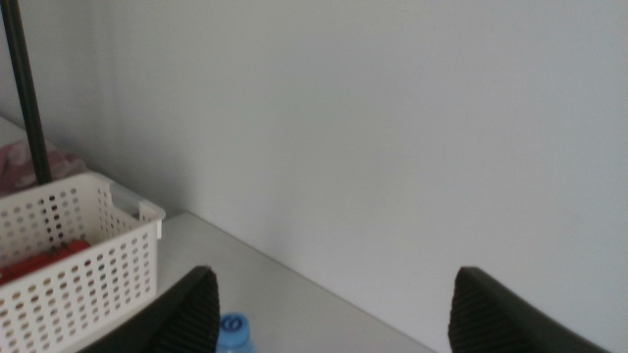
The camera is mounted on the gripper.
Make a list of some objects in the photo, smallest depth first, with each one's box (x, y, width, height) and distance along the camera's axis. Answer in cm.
- white plastic basket: [0, 173, 165, 180]; 49.7 cm
- red object: [0, 240, 90, 45]; 63.1 cm
- pink cloth: [0, 140, 87, 57]; 80.9 cm

